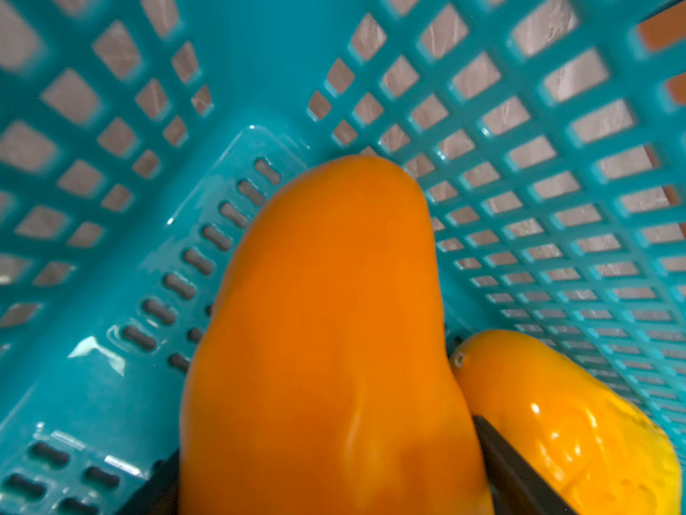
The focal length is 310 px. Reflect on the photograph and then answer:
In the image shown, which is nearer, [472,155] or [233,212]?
[472,155]

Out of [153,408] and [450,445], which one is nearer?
[450,445]

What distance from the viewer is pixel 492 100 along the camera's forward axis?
0.065 metres

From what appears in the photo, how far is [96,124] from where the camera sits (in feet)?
0.203

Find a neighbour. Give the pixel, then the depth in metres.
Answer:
[563,431], 0.091 metres

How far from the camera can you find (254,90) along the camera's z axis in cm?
9.2

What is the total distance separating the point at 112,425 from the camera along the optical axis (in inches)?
3.71

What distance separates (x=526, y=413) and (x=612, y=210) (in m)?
0.057

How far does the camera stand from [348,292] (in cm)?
5.9

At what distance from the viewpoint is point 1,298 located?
0.068 meters

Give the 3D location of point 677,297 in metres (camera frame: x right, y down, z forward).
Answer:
(0.087, 0.010, 0.080)

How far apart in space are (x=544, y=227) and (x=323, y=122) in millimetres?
69

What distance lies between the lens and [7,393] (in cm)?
8.5

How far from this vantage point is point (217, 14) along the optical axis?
67 millimetres

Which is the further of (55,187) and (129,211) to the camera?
(129,211)

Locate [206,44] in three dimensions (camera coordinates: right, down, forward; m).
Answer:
(-0.031, -0.045, 0.072)

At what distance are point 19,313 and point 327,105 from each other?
0.317ft

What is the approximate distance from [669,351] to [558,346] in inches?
1.35
